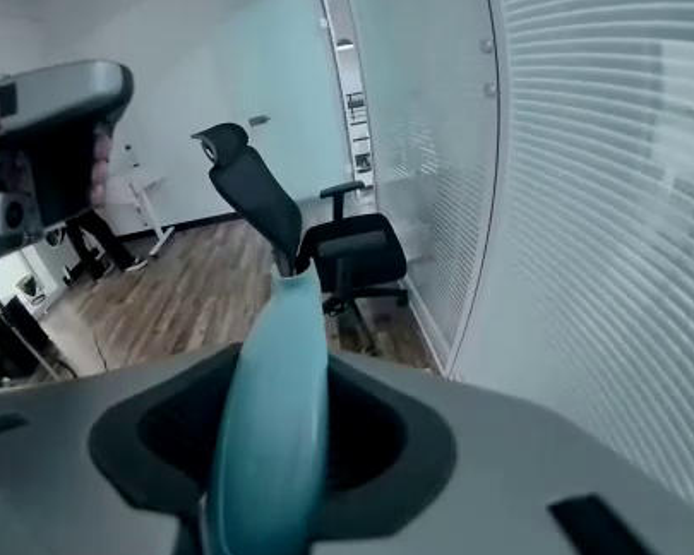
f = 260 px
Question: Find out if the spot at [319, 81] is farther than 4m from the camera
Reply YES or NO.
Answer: NO

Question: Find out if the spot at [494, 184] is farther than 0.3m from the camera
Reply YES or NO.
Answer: YES

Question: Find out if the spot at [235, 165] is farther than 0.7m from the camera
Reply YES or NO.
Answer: YES

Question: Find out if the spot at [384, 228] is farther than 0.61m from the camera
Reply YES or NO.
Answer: YES

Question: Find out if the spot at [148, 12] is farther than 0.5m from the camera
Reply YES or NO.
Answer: YES

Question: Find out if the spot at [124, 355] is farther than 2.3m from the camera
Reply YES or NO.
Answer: NO

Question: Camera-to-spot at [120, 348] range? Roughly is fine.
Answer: 1.3m

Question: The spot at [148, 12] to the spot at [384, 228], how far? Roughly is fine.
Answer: 3.0m

